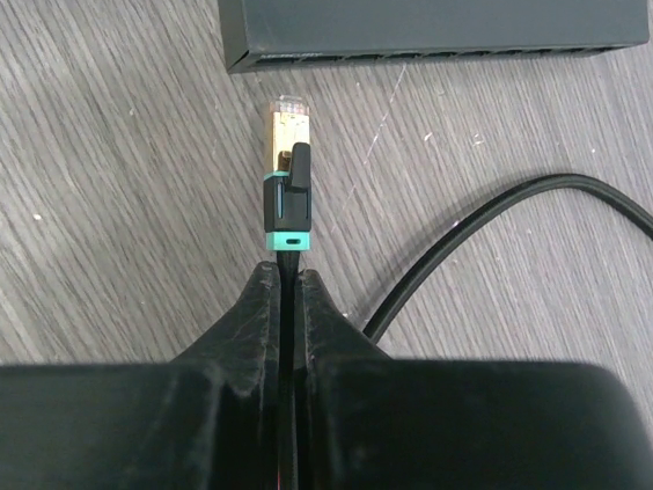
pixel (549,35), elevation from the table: 1.0 in
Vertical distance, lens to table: 6.0 in
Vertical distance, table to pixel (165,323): 0.0 in
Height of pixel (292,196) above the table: 1.1 in
